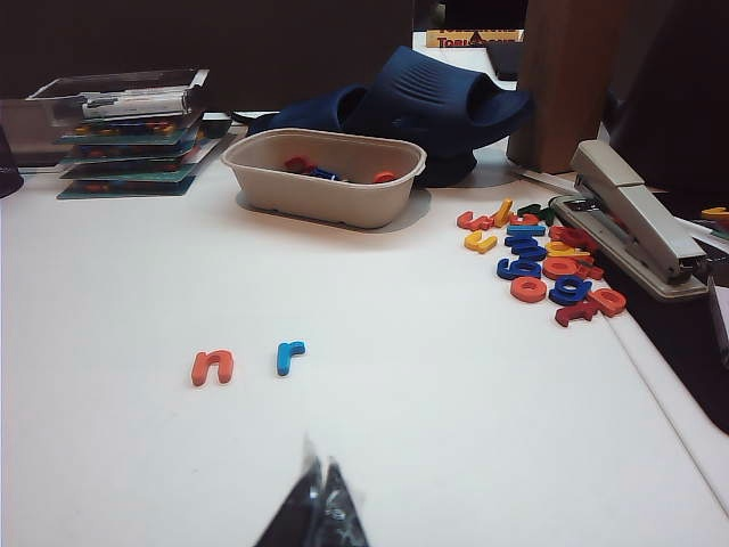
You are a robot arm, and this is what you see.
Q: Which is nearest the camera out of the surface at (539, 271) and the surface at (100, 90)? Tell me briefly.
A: The surface at (539, 271) is nearer.
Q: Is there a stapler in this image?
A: yes
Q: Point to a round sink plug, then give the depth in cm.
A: I'd need a view that shows the round sink plug, and this one doesn't.
